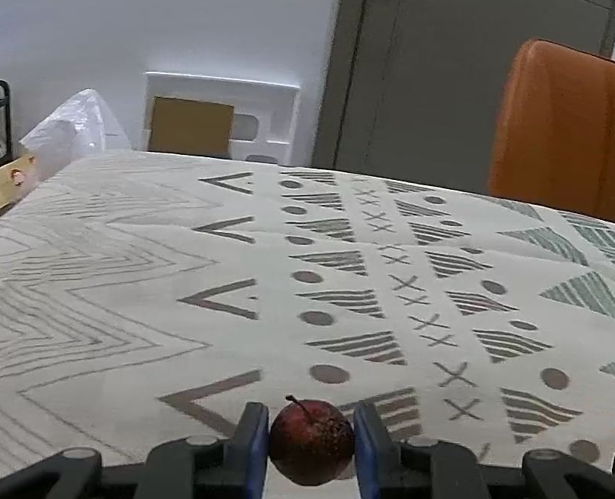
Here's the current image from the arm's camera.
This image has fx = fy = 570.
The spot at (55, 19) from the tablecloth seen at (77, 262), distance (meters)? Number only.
1.513
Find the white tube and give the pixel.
Not found
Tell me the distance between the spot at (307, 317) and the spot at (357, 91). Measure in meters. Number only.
1.436
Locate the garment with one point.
Not visible
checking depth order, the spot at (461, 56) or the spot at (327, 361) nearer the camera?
spot at (327, 361)
